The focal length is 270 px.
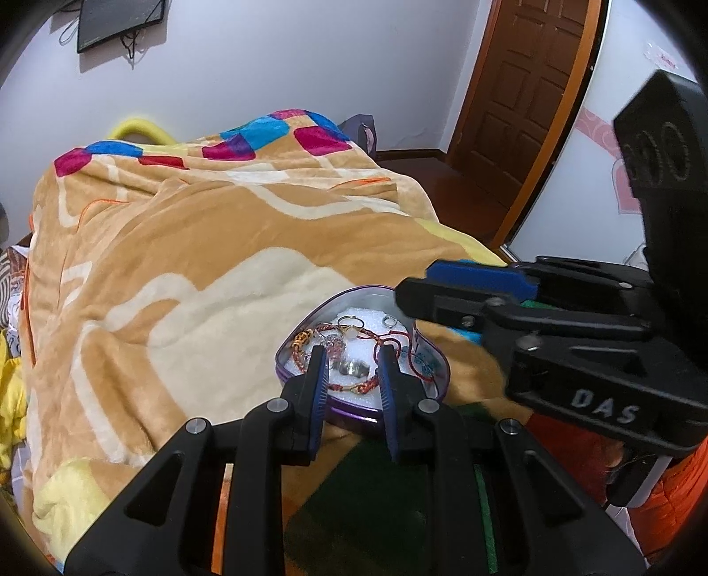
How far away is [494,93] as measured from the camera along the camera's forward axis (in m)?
1.318

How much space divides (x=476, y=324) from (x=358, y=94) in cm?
160.0

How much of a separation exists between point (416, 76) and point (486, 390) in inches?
72.01

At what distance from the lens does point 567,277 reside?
10.2 centimetres

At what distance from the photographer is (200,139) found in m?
0.549

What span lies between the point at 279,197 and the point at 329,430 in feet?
0.764

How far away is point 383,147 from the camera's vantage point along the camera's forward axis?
1.673 metres

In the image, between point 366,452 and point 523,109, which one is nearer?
point 366,452

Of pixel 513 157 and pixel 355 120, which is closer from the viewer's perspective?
pixel 355 120

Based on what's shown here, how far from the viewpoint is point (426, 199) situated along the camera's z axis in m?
0.493

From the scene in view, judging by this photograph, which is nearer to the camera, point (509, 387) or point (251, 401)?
point (509, 387)

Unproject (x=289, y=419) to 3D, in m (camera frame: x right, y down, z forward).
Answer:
(-0.020, 0.041, 0.075)

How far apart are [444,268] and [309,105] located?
1424 mm

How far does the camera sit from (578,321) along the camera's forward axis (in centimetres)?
6.4

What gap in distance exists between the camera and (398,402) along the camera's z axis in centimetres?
8.3

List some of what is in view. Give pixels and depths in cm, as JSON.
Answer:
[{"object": "purple heart-shaped tin", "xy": [436, 361], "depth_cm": 15.4}]

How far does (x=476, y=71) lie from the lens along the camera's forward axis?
132.1 centimetres

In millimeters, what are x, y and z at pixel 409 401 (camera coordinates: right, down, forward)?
(19, 38, 84)
